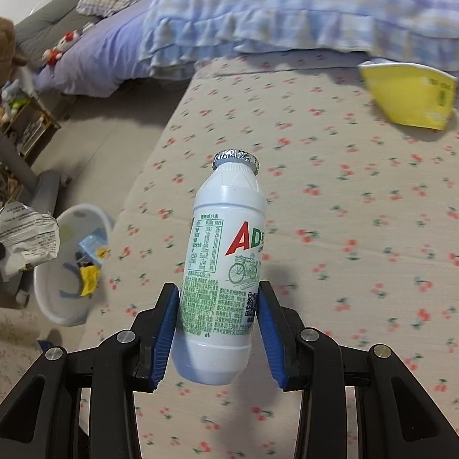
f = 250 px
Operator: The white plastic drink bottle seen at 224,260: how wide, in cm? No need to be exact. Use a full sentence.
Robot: The width across the white plastic drink bottle seen at 224,260 works out to 3 cm.
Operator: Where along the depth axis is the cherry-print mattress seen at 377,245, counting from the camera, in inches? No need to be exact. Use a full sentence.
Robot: The cherry-print mattress seen at 377,245 appears at a camera distance of 7 in.
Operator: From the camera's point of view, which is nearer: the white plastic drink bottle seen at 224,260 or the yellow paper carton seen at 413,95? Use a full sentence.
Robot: When the white plastic drink bottle seen at 224,260 and the yellow paper carton seen at 413,95 are compared by distance to the camera, the closer is the white plastic drink bottle.
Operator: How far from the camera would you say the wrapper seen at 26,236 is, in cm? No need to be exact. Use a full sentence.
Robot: In this image, the depth of the wrapper seen at 26,236 is roughly 20 cm.
